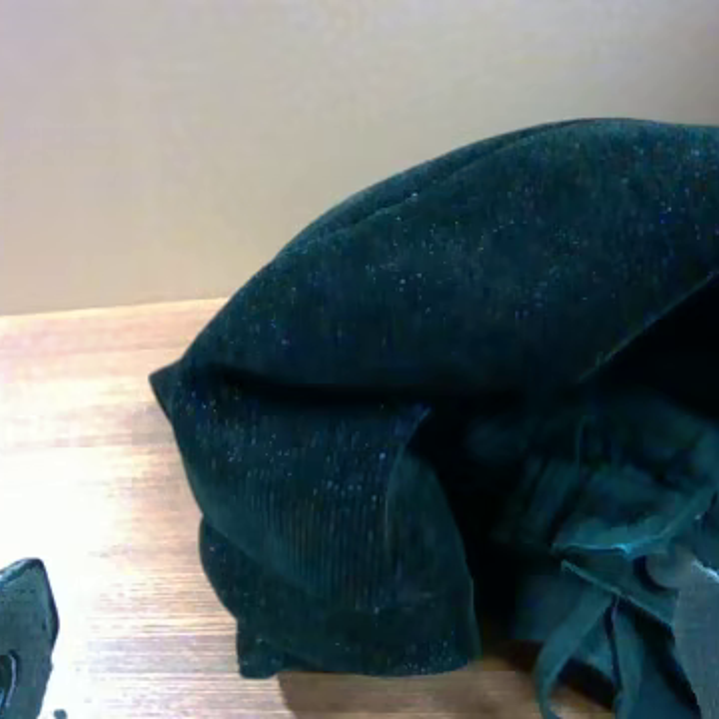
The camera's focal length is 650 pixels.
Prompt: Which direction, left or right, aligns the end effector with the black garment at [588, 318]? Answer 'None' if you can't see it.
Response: Right.

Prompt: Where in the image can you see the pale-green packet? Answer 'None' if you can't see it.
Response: None

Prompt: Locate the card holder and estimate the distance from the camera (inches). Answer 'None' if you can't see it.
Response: None

